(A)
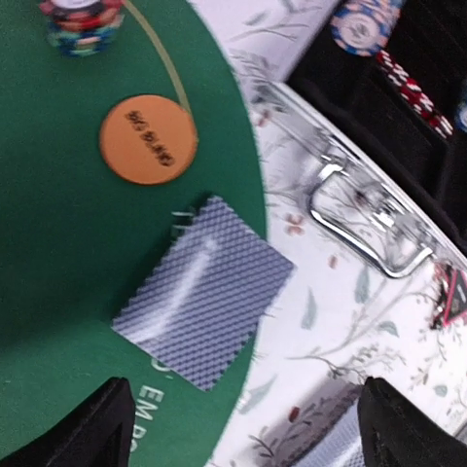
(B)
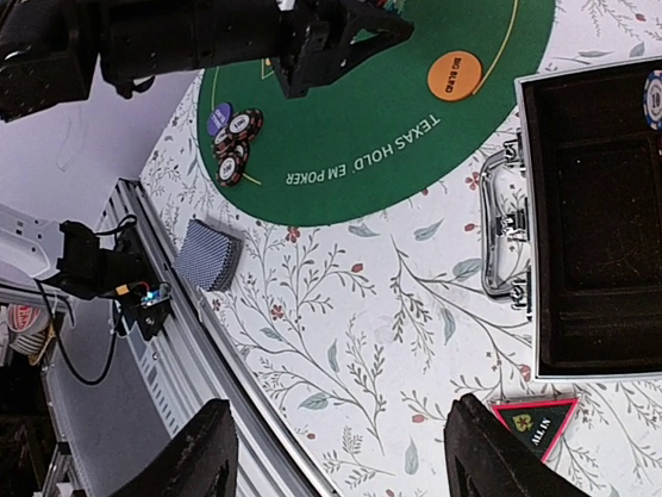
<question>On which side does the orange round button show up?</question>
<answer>Right.</answer>
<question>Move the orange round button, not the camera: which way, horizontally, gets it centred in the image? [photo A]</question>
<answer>Right.</answer>
